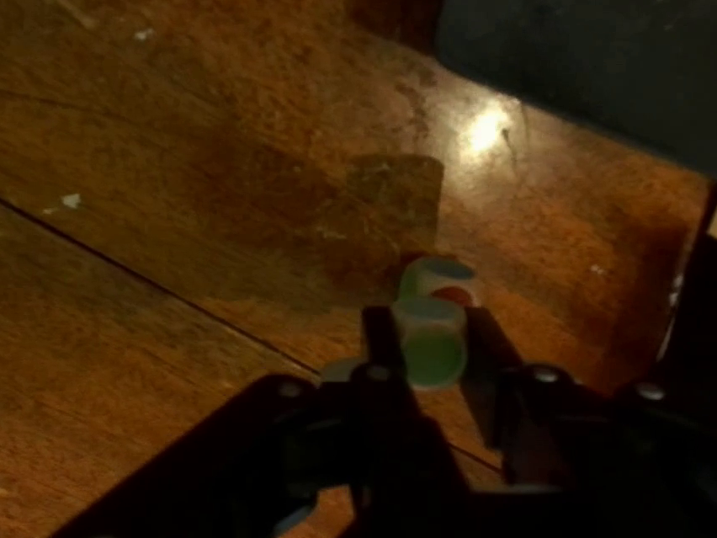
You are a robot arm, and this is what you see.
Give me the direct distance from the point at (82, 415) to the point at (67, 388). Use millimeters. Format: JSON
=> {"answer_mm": 11}
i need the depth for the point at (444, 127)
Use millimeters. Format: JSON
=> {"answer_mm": 179}
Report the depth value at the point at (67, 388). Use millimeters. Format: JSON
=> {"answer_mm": 192}
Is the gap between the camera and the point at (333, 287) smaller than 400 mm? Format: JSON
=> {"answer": true}
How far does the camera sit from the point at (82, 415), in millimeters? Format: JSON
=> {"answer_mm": 197}
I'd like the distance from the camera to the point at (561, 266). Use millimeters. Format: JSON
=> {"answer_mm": 204}
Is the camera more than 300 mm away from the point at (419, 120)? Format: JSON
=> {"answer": false}
